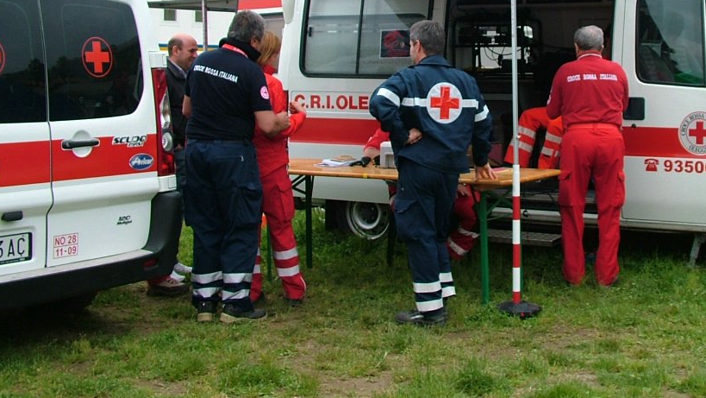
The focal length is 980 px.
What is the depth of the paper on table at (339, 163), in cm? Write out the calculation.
Edge pixels: (320, 162), (357, 161)
True size ≈ 27.4 cm
Size in pixels = sqrt((357 - 320)^2 + (162 - 161)^2) = 37 px
Distance from the camera = focal length * true size / size in pixels = 980 * 27.4 / 37 = 725.7 cm
